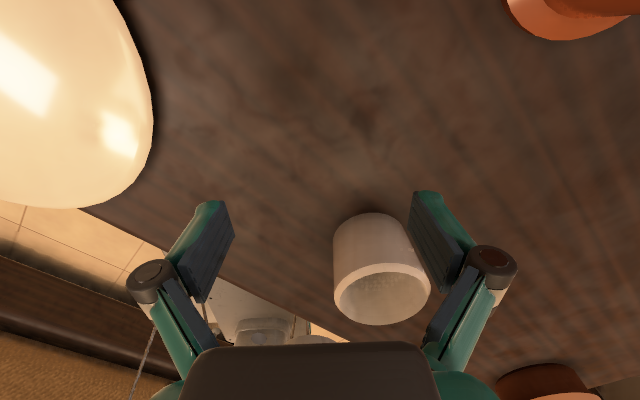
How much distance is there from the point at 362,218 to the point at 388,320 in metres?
0.10

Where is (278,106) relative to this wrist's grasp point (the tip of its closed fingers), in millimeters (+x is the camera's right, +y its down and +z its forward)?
(-31, -77, 52)

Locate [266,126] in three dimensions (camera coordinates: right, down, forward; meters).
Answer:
(-0.042, -0.057, 0.196)

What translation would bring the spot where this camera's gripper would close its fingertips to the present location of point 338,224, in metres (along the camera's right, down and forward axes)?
(0.019, 0.017, 0.116)

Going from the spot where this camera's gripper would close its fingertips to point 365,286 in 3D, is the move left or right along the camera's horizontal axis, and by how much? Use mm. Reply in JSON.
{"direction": "right", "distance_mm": 47}

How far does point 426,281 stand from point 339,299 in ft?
0.23

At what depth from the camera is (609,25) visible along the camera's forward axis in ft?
0.51

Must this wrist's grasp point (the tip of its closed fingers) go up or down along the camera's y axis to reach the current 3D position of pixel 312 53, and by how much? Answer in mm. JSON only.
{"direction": "up", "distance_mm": 105}

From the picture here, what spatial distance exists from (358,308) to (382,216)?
89 mm

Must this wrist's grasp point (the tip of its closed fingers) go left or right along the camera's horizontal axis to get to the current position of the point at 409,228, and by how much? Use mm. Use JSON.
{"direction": "right", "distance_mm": 48}

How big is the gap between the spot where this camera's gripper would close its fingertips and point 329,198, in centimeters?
9.9

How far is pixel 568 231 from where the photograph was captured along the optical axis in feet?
0.85

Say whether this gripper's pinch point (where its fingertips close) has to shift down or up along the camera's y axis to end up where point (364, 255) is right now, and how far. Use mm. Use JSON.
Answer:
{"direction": "down", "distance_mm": 37}

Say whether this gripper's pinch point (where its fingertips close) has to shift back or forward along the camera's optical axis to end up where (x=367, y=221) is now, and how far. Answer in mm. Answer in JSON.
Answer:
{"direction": "forward", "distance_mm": 97}

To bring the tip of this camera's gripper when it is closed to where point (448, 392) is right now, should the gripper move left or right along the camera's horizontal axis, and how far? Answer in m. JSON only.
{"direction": "right", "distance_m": 0.024}

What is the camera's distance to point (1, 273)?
0.83m

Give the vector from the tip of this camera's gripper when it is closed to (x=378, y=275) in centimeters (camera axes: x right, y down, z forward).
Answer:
(6.2, 7.3, 13.2)

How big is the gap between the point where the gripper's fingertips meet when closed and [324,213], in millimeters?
108

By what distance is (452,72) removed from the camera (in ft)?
0.58

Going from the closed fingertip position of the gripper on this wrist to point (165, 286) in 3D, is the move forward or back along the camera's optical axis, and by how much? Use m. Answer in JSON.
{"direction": "back", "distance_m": 0.050}
